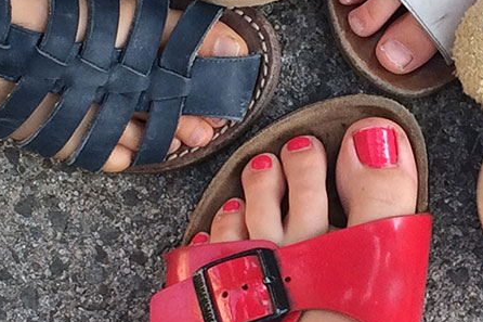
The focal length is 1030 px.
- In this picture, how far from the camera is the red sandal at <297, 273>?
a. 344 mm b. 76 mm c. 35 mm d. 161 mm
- a
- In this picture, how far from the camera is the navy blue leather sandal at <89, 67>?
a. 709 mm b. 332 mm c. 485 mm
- b
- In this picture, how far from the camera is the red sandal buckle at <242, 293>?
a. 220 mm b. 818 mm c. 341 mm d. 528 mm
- c
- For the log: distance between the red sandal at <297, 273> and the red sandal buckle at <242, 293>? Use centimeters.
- 1.9 cm
